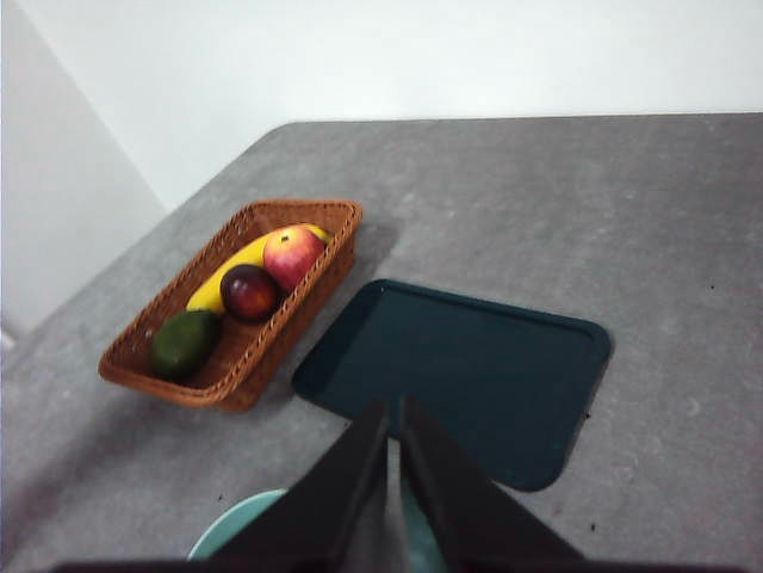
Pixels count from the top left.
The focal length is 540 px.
from the fingertips, is the tray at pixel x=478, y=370 under 160 millimeters away
(yes/no)
No.
